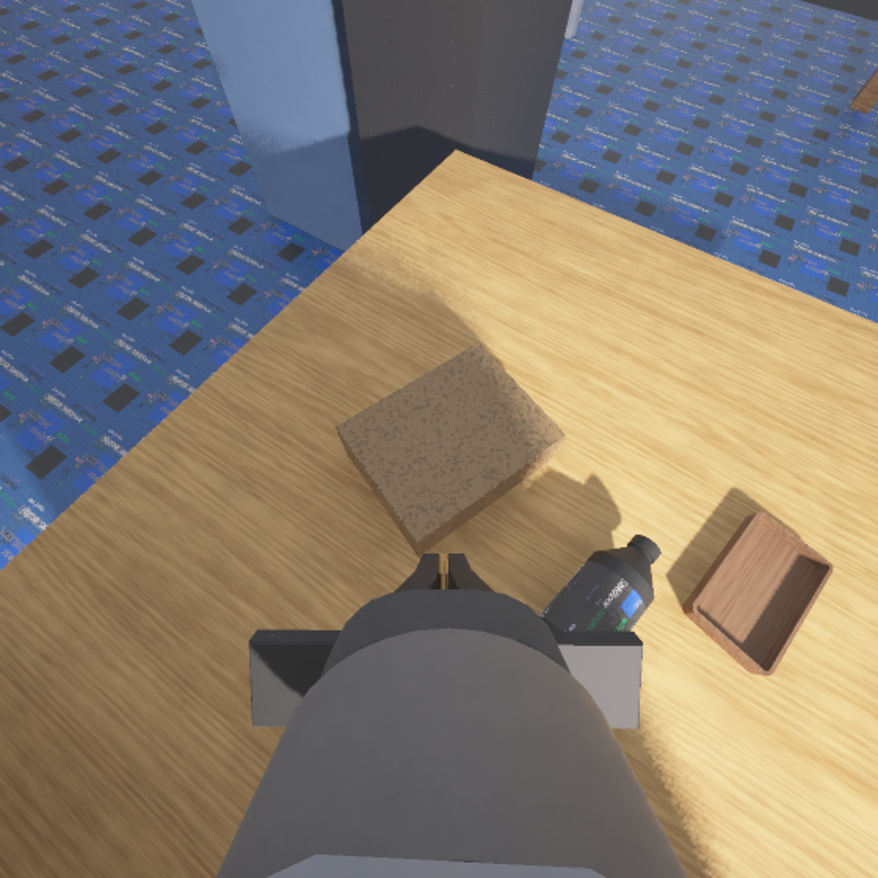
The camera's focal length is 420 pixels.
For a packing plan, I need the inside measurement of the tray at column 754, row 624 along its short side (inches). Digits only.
3.2
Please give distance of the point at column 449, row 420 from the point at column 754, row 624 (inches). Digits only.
15.1
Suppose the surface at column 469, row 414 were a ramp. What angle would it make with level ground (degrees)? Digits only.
0
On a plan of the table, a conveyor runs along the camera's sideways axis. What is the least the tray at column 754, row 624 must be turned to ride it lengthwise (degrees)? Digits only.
44
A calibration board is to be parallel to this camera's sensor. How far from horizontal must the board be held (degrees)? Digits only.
26
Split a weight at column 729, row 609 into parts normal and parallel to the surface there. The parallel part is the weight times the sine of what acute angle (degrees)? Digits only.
0
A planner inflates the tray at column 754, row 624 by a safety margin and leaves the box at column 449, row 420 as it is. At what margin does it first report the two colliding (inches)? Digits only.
8.0
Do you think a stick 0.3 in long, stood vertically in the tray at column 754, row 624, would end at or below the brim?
Yes
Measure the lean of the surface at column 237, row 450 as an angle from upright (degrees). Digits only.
90
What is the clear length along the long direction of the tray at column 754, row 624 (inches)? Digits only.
5.7
